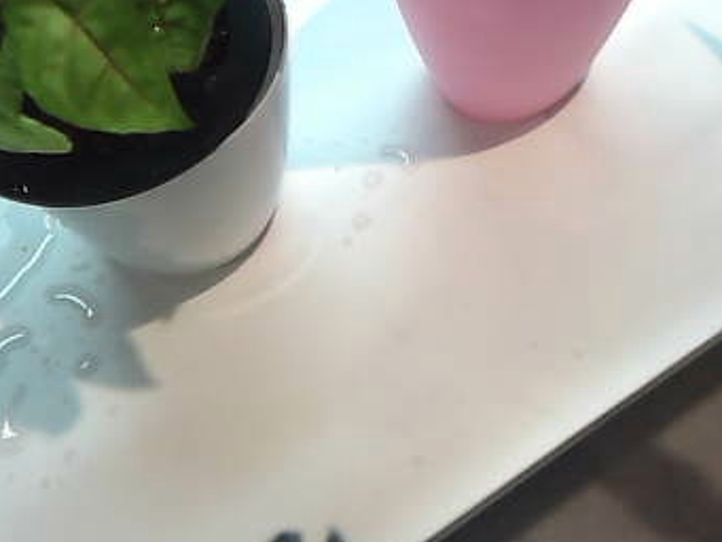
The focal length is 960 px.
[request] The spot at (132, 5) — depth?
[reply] 10.2 inches
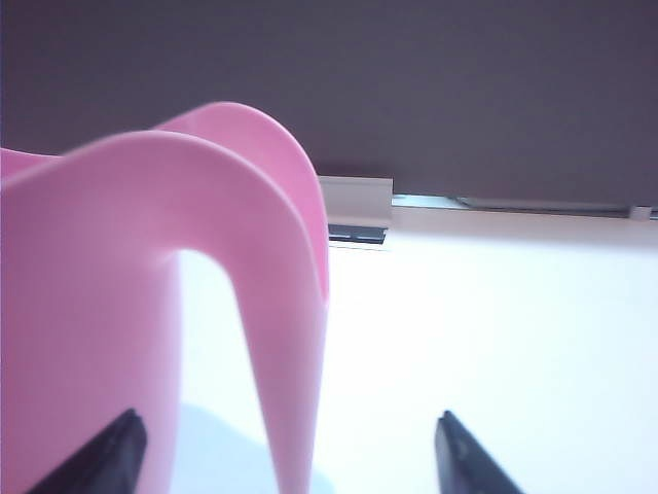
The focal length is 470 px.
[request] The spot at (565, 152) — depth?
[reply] 24.5 inches
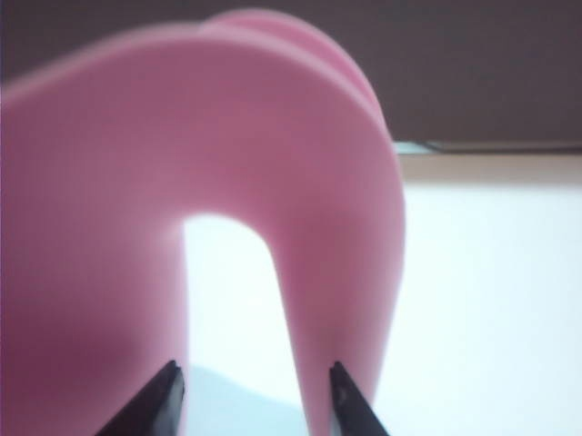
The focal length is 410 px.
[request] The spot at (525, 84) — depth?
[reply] 20.9 inches
